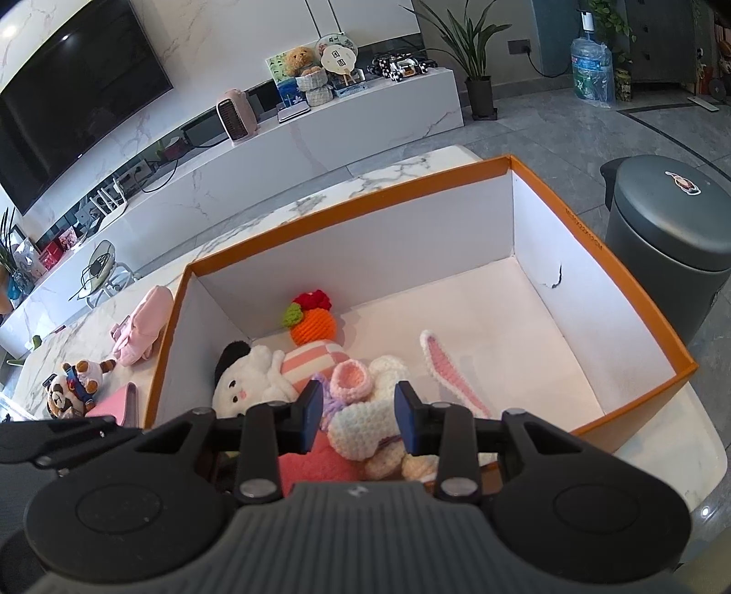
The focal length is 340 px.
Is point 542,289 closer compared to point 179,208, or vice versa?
point 542,289

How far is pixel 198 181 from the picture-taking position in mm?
1341

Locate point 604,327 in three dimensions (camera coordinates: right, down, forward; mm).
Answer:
(154, 13, 176)

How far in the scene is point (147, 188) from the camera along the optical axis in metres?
1.39

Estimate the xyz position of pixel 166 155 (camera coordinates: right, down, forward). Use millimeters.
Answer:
(-997, -782, 1433)

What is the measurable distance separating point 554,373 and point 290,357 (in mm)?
201

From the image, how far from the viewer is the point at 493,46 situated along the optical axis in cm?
138.9

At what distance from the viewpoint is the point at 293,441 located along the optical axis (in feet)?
0.30

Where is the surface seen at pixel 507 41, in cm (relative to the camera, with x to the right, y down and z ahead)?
(83.6, -151.1, 137.1)

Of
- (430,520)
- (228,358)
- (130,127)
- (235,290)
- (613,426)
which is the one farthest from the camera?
(130,127)

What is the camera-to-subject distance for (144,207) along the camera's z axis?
4.360 ft

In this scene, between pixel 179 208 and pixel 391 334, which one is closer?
pixel 391 334

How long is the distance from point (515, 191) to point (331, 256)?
0.17 metres

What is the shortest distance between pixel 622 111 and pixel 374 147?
4.815 feet

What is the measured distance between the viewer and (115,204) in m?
1.42

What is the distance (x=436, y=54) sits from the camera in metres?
1.37

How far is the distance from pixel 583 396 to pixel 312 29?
5.635ft

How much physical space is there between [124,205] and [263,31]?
1.09 metres

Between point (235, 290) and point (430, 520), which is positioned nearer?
point (430, 520)

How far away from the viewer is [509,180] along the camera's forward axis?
252mm

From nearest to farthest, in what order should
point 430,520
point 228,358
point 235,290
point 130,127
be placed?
point 430,520 < point 228,358 < point 235,290 < point 130,127

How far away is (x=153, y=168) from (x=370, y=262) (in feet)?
5.62

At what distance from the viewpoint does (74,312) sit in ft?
4.99
